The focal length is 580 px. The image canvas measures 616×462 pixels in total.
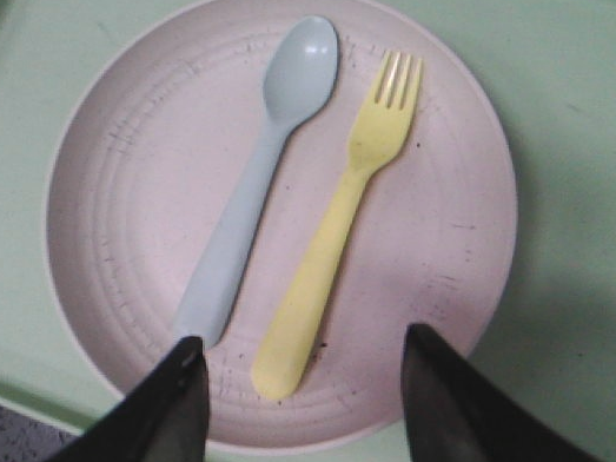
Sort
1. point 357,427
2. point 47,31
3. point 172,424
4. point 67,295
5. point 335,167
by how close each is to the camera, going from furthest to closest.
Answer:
point 47,31 > point 335,167 > point 67,295 > point 357,427 > point 172,424

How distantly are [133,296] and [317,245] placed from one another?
0.085 m

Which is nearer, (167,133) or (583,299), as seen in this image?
(583,299)

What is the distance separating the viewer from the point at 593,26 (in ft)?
0.888

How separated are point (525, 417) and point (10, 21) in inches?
12.58

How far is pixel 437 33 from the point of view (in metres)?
0.277

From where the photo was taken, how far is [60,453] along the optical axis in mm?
75

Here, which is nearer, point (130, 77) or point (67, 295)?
point (67, 295)

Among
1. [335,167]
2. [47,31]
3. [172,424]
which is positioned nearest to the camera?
[172,424]

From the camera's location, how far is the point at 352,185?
0.841 feet

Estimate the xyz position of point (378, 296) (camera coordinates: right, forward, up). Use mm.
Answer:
(31, 256, -29)

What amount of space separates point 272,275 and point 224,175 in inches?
2.08

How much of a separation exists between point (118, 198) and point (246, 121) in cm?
7.0

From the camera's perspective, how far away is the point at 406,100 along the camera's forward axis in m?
0.264

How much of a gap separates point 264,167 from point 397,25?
0.087 meters

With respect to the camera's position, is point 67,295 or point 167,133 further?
point 167,133

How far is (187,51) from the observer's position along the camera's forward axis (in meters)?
0.275

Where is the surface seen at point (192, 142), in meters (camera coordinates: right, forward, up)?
(-0.055, 0.276, 0.043)

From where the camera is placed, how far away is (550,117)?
10.42 inches

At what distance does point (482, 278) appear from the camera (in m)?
0.234

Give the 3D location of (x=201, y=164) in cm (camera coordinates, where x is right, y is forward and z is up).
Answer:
(-5.0, 27.3, 3.2)

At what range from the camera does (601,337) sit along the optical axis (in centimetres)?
24.5

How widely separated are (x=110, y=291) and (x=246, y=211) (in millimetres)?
70
